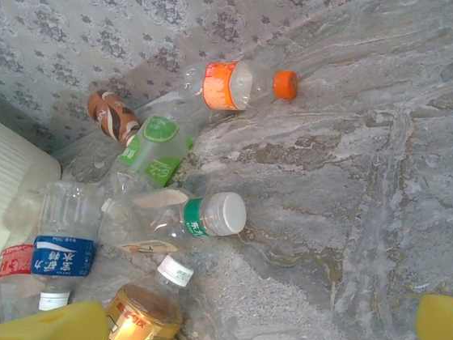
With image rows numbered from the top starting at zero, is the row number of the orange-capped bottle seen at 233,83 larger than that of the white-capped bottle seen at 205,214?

no

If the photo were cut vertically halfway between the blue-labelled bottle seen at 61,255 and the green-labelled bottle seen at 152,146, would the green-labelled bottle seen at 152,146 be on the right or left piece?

right

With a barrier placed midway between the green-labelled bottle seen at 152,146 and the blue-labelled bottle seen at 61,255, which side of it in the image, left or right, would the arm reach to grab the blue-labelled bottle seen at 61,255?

left

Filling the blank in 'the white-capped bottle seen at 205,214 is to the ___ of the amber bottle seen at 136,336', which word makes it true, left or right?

right

